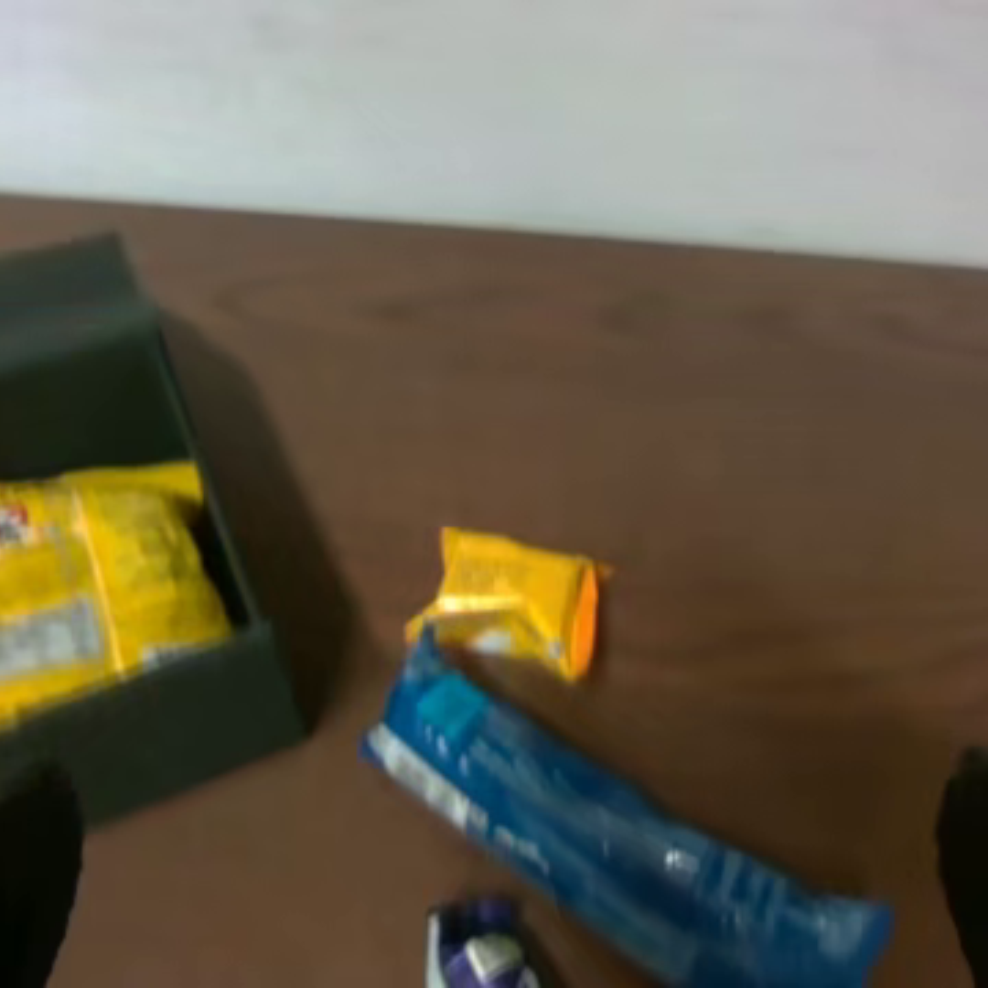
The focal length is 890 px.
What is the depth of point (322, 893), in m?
0.301
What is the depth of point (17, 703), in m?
0.282
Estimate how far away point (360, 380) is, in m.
0.487
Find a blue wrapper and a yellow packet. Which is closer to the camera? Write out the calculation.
Blue wrapper: pixel (709, 918), depth ~ 26.1 cm
Yellow packet: pixel (514, 607), depth ~ 34.5 cm
Depths: 26.1 < 34.5
Closer to the camera: blue wrapper
